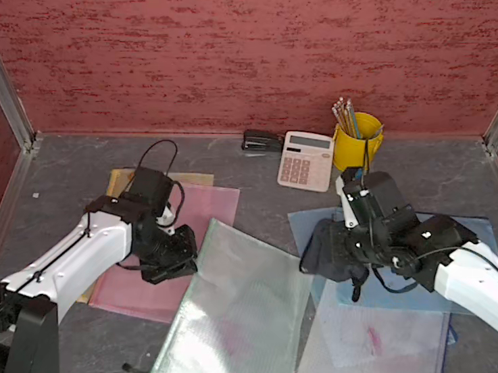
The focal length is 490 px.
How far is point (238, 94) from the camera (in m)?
1.159
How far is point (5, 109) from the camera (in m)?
1.165
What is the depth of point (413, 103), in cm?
117.4
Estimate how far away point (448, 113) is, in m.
1.193
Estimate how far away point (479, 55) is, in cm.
107.9
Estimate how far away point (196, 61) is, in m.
1.079
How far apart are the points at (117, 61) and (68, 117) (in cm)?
23.3
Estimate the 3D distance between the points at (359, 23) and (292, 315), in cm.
60.4
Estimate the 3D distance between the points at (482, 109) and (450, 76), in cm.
15.7
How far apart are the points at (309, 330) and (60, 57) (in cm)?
78.7
